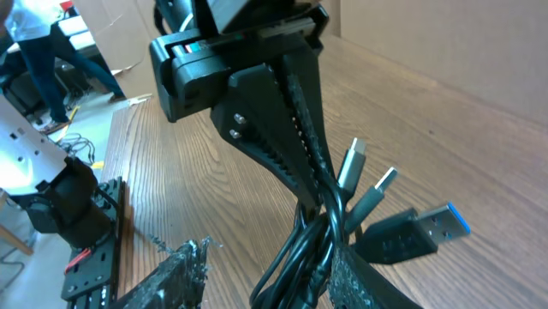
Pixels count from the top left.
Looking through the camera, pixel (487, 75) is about 21 inches away.
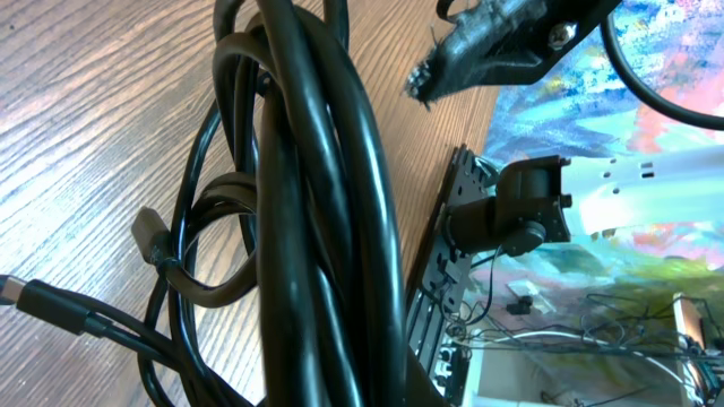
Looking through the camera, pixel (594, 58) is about 31 inches away.
